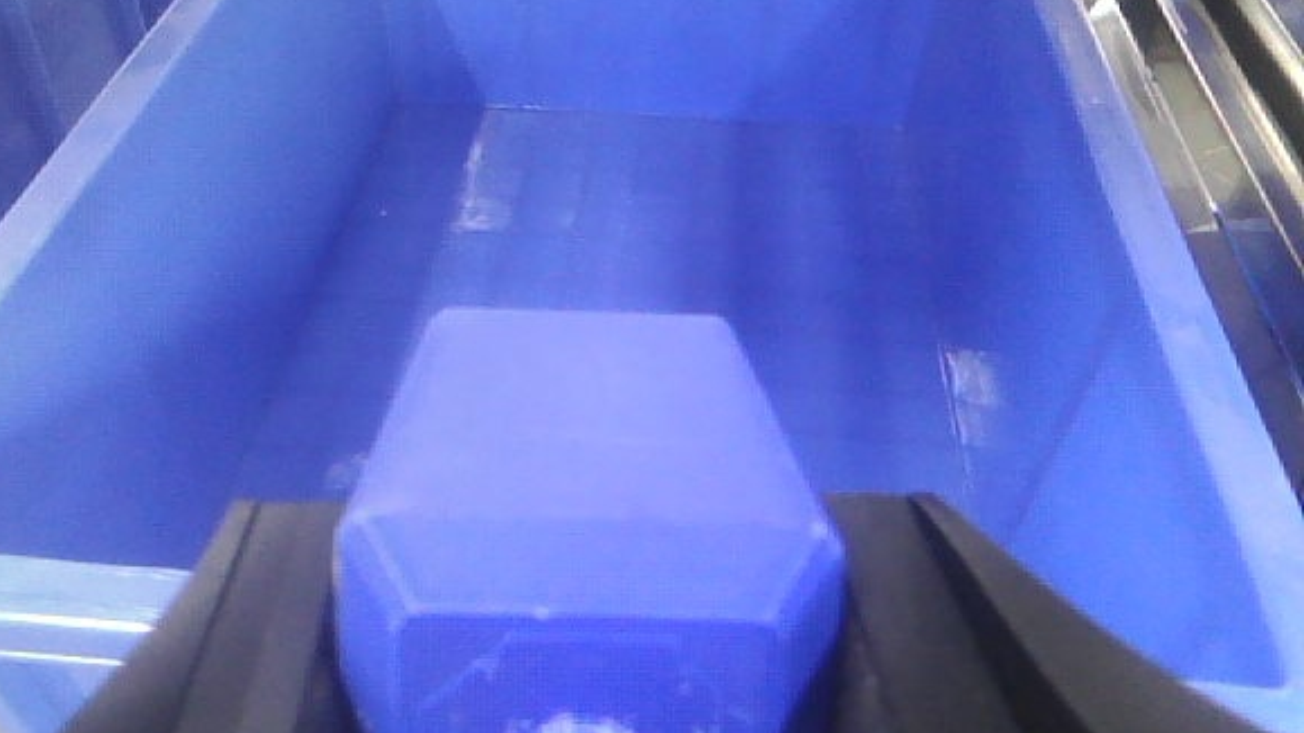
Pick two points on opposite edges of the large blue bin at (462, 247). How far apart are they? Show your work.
True span ≈ 35.4 cm
Edges: (5, 220), (1203, 292)
Span in the image = √((1203 - 5)² + (292 - 220)²) = 1200 px
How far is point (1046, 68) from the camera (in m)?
0.425
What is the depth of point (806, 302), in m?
0.555
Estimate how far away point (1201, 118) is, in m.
0.720
